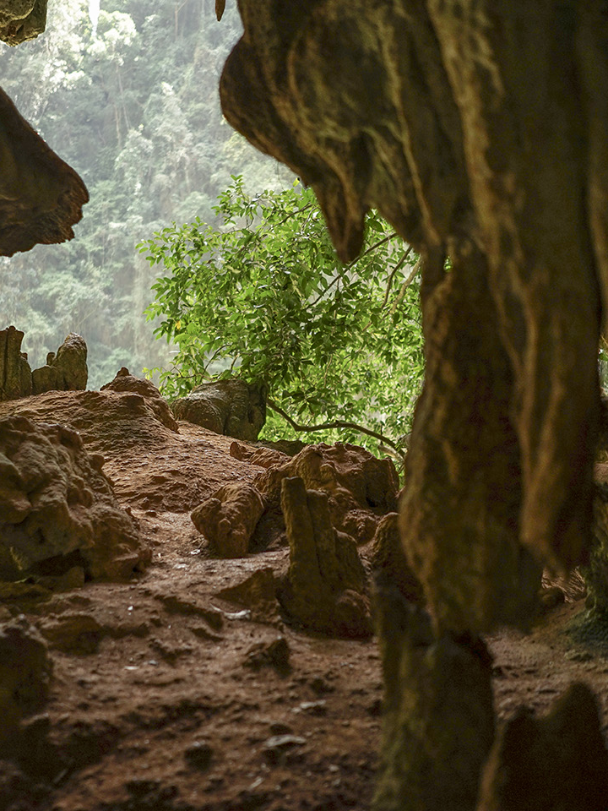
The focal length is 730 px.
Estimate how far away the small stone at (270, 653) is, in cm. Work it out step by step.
Edge pixels: (245, 655), (290, 655)
Real size ≈ 18.7 cm
Size in pixels = 290 − 245 = 45 px
Distance from the camera = focal length × real size ÷ size in pixels = 730 × 18.7 ÷ 45 = 303.4 cm
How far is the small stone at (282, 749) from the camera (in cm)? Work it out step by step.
Edge pixels: (266, 762), (299, 735)
Real size ≈ 14.0 cm
Size in pixels = √((299 − 266)² + (762 − 735)²) = 43 px
Distance from the camera = focal length × real size ÷ size in pixels = 730 × 14.0 ÷ 43 = 237.7 cm
